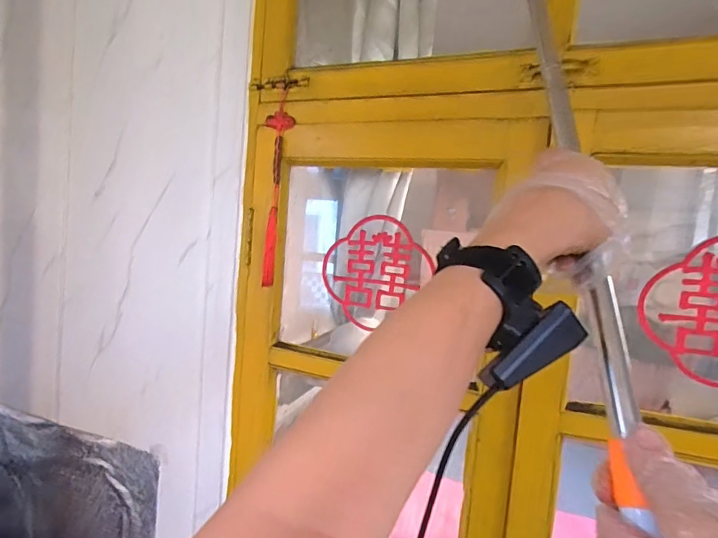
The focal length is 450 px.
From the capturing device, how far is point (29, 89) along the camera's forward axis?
1047 mm

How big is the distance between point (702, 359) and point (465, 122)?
1.470 feet

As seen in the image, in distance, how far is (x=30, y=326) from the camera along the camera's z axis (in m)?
1.08

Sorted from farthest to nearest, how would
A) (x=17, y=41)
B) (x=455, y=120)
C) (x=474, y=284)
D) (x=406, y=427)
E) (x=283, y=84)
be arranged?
(x=17, y=41) > (x=283, y=84) > (x=455, y=120) > (x=474, y=284) > (x=406, y=427)

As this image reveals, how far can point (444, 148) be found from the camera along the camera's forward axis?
73.6 cm

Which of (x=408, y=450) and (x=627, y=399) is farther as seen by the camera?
(x=627, y=399)

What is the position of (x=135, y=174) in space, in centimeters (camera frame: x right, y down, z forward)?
(-48.3, -20.4, 93.3)

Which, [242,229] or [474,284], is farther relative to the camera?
[242,229]

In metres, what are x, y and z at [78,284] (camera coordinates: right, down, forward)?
(-0.645, 0.035, 0.982)

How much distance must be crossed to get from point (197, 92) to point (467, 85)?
50.3 centimetres

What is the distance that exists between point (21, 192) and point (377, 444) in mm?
1211

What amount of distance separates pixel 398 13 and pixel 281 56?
0.726 feet

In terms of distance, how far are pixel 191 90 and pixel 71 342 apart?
2.120 ft

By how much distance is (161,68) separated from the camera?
89.7 cm

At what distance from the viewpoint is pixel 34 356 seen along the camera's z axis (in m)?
1.08

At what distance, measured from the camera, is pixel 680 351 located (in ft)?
2.06

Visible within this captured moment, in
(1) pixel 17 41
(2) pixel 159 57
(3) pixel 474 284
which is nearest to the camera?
(3) pixel 474 284

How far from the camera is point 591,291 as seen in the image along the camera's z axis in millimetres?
351

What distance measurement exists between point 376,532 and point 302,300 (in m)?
0.66

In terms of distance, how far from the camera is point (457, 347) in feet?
0.84

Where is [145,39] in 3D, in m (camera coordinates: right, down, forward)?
(-0.457, -0.491, 0.925)

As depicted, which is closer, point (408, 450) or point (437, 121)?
point (408, 450)

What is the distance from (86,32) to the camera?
3.163ft
